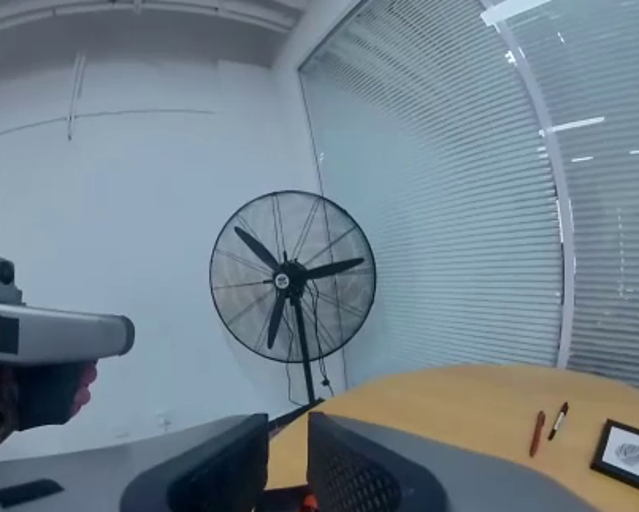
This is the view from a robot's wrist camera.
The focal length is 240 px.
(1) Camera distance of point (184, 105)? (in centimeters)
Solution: 121.9
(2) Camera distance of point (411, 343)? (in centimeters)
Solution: 101.8
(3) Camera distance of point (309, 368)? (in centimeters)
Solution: 111.3
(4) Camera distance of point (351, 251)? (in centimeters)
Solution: 102.1
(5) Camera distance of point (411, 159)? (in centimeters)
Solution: 96.3
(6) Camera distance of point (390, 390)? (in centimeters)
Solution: 58.5
